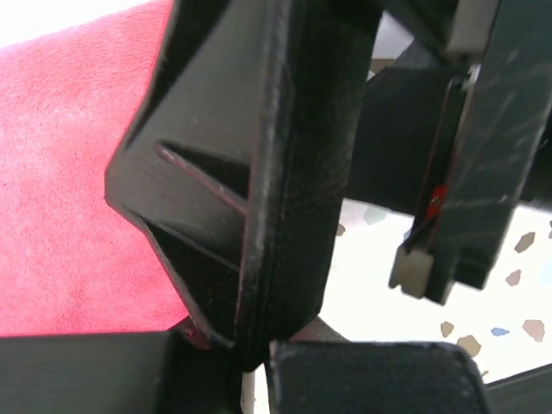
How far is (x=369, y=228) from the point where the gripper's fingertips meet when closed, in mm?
69

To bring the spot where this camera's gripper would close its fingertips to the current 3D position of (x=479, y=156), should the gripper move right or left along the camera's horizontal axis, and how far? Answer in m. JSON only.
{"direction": "right", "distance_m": 0.039}

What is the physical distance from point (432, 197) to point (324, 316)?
129 mm

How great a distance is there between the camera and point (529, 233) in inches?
7.31

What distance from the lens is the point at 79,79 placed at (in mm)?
142

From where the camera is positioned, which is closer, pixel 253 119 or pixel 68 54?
pixel 253 119

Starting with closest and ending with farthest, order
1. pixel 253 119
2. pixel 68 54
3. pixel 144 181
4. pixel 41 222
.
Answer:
1. pixel 253 119
2. pixel 144 181
3. pixel 68 54
4. pixel 41 222

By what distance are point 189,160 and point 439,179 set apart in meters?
0.068

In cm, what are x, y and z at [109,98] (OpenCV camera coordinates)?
(-7.5, -4.8, 14.5)

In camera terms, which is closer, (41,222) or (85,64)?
(85,64)

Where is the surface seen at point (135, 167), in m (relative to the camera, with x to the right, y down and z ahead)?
(-0.038, -0.011, 0.087)

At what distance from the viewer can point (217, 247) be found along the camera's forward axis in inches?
2.96

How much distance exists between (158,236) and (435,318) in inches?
7.26

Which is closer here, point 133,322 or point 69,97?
point 69,97

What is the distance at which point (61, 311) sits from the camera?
0.602ft

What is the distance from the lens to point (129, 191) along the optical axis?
0.092 metres

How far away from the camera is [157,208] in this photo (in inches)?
3.36

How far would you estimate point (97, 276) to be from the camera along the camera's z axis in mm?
177

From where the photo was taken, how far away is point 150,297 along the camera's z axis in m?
0.181

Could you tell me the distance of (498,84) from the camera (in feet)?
0.161

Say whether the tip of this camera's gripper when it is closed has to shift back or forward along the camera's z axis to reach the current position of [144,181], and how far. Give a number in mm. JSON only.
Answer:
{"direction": "back", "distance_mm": 62}

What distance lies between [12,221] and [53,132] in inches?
2.16

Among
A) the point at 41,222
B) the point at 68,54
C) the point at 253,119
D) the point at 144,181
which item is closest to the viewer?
the point at 253,119

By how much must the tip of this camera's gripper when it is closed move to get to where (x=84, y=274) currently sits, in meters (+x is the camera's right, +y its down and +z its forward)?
(-0.096, 0.010, 0.028)

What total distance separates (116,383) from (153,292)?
162 millimetres

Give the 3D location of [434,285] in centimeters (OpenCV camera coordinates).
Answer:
(2.8, 1.4, 6.2)

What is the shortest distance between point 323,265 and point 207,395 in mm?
29
